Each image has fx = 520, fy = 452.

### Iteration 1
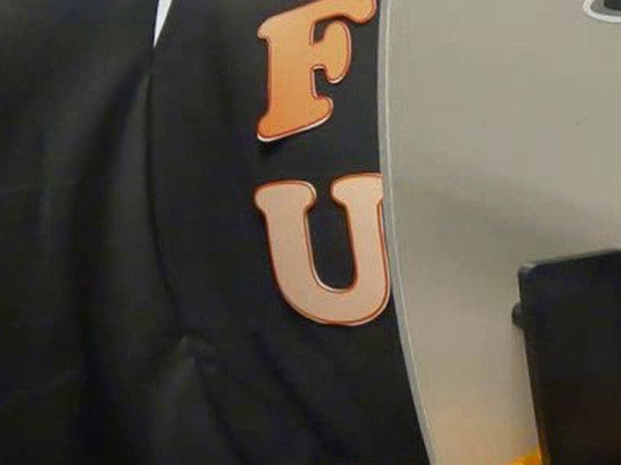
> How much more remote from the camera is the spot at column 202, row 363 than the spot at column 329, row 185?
~17 centimeters.
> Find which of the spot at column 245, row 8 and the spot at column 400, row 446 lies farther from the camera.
The spot at column 245, row 8.

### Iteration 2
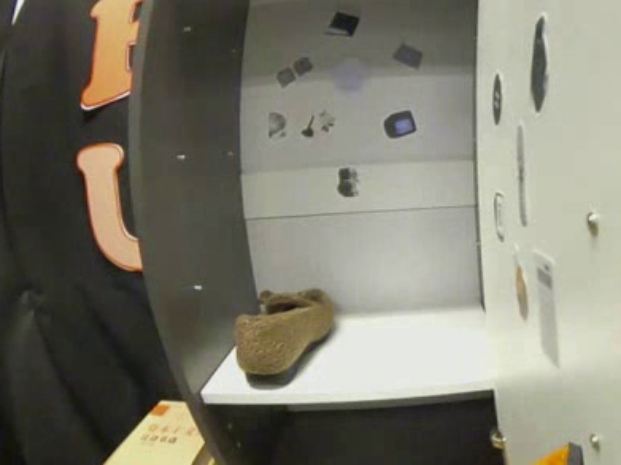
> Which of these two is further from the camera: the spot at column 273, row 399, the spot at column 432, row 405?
The spot at column 432, row 405.
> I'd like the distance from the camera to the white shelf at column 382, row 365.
~56 centimeters.

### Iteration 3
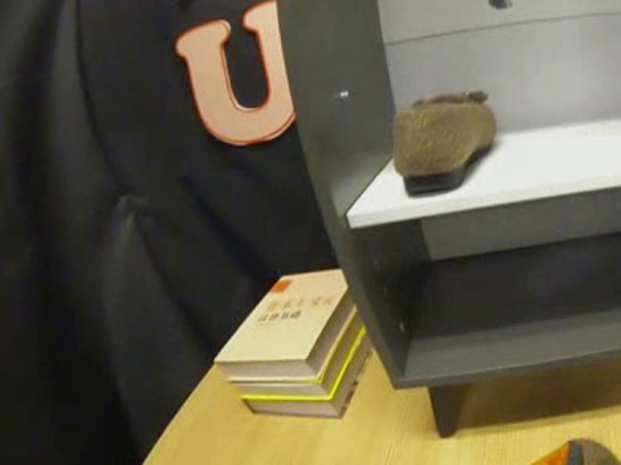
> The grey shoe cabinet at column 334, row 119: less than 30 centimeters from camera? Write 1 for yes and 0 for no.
0
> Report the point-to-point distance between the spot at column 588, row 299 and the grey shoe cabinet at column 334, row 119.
~34 centimeters.
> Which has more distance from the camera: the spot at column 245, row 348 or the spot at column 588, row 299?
The spot at column 245, row 348.

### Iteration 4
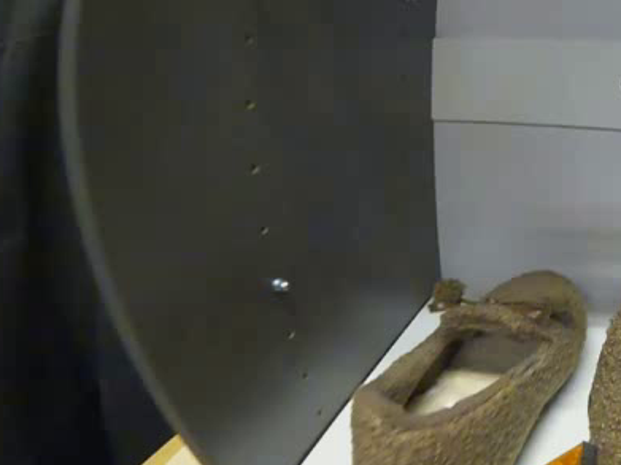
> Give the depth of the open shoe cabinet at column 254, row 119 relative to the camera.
~25 centimeters.
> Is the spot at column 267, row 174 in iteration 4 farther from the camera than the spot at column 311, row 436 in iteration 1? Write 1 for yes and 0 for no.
0
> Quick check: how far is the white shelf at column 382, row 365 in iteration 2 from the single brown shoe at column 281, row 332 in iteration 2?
~12 centimeters.
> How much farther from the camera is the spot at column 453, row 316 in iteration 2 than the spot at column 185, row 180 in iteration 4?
47 centimeters.
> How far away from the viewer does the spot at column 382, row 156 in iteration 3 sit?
~58 centimeters.
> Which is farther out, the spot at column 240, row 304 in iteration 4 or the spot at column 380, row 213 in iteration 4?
The spot at column 380, row 213 in iteration 4.
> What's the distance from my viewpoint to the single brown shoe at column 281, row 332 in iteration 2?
~55 centimeters.
